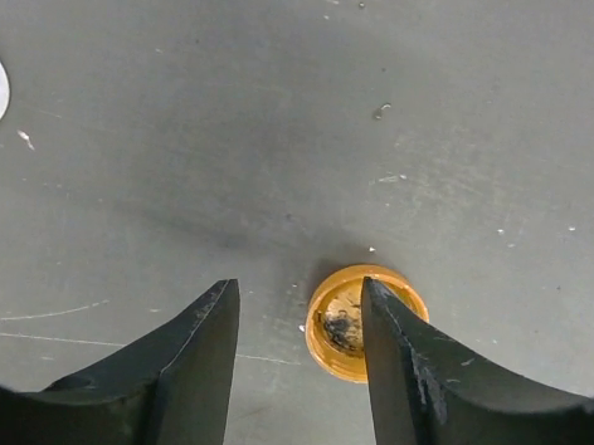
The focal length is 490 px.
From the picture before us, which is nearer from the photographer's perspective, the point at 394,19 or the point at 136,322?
the point at 394,19

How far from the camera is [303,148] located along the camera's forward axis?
157 millimetres

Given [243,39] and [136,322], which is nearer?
[243,39]

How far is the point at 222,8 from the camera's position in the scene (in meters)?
0.145

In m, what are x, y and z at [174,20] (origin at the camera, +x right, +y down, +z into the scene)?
(-0.036, -0.060, 0.146)

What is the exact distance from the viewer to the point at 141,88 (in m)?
0.152

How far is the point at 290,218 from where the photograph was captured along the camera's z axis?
0.164 m

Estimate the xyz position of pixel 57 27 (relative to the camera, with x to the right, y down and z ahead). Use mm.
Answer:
(-72, -59, 147)

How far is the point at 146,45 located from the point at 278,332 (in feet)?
0.343

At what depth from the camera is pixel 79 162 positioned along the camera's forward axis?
15.9 centimetres

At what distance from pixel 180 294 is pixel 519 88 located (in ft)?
0.426

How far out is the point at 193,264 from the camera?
0.169 m

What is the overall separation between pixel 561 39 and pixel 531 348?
106mm

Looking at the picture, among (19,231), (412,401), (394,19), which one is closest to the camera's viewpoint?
(412,401)

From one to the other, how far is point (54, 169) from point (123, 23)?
0.052 metres

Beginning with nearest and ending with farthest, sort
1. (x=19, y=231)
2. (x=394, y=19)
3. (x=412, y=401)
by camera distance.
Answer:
(x=412, y=401), (x=394, y=19), (x=19, y=231)

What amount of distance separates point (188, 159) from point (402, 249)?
0.253 ft

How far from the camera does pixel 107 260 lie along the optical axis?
169mm

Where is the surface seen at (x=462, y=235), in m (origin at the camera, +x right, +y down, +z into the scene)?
(0.056, 0.004, 0.165)

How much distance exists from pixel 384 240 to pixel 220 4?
90 mm

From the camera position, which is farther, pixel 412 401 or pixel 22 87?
pixel 22 87

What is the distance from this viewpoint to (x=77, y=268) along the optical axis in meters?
0.170

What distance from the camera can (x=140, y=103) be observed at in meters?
0.153
